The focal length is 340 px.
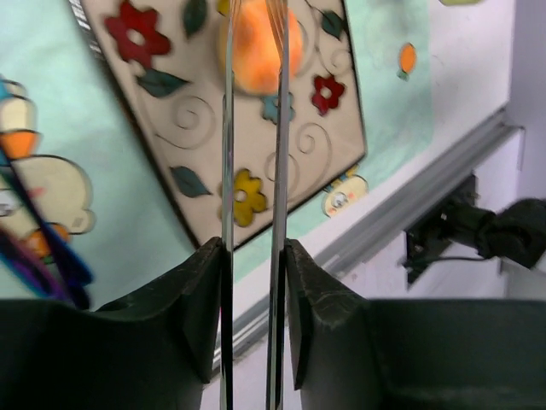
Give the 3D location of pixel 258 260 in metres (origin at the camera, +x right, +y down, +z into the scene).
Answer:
(-0.008, 0.052, 0.334)

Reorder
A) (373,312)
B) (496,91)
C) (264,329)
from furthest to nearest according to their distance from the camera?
(496,91) → (264,329) → (373,312)

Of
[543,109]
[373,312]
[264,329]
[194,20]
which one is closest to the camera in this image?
[373,312]

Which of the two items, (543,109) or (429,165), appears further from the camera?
(543,109)

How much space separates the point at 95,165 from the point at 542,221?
1.670 feet

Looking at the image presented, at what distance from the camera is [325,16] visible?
0.29 meters

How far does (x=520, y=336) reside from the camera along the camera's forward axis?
31 millimetres

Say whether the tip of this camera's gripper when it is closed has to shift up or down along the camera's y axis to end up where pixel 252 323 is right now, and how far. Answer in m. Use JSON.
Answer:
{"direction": "down", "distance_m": 0.104}

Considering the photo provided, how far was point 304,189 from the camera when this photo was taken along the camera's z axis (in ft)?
1.07

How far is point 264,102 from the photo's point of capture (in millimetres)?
283

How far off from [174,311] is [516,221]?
49.9cm

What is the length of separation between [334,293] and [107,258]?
0.21 m

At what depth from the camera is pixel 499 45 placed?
1.713ft

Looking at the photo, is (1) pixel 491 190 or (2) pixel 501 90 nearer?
(2) pixel 501 90

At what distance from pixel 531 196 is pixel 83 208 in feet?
2.74

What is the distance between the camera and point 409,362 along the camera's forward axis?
3.0cm

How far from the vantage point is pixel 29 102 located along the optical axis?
0.19 m

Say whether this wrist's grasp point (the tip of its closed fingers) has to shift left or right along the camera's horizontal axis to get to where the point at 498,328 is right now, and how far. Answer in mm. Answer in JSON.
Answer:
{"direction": "right", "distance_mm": 28}

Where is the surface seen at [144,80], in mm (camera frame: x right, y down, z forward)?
(-80, -83, 217)

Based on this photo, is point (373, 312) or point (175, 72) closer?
point (373, 312)

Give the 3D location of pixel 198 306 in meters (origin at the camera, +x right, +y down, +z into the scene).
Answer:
(-0.017, 0.025, 0.086)

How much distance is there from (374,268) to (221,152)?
295mm

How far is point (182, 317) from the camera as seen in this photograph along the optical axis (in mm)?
70

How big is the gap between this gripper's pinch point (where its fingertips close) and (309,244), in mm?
232

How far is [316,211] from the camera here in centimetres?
36.7

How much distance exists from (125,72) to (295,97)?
14.8 cm

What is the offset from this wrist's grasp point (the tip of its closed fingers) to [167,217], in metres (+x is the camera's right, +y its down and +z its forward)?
(-0.072, -0.010, 0.113)
